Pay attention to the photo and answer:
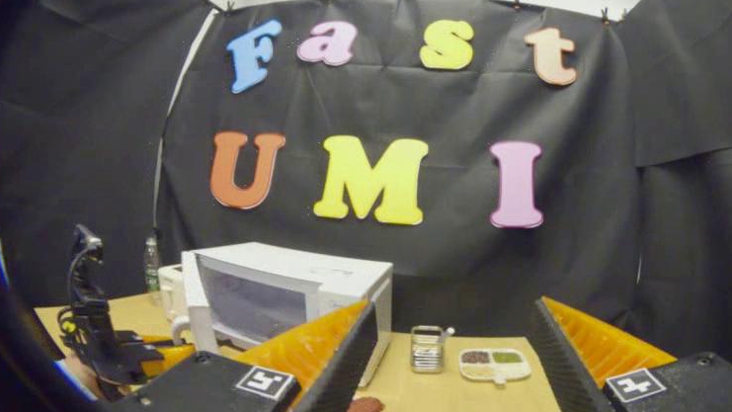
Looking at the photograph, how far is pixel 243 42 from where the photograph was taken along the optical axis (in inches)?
45.21

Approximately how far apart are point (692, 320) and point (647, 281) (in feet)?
0.80

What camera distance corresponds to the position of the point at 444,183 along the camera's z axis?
3.048ft

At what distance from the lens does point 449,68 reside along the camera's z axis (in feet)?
3.07

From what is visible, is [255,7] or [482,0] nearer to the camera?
[482,0]

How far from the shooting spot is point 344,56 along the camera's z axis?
1034 millimetres

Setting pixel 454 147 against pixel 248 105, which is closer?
pixel 454 147

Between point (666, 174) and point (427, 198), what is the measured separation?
0.75m

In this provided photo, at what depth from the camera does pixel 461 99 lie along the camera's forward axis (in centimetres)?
93.0

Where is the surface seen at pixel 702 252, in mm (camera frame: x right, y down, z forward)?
(797, 165, 436)

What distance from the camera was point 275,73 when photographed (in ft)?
3.63

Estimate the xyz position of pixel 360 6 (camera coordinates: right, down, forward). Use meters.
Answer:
(-0.079, -0.899, 1.052)

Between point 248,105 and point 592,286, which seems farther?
point 248,105

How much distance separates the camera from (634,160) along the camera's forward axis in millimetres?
741

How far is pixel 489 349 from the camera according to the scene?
2.274 ft

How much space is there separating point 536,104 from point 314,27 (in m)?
0.92

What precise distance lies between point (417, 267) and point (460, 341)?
282mm

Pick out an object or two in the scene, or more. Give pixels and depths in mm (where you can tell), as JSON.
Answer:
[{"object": "meat", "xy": [363, 410]}, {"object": "divided condiment dish", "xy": [495, 364], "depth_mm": 603}, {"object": "small metal rack", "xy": [427, 349], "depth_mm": 697}, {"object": "microwave", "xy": [285, 292]}]
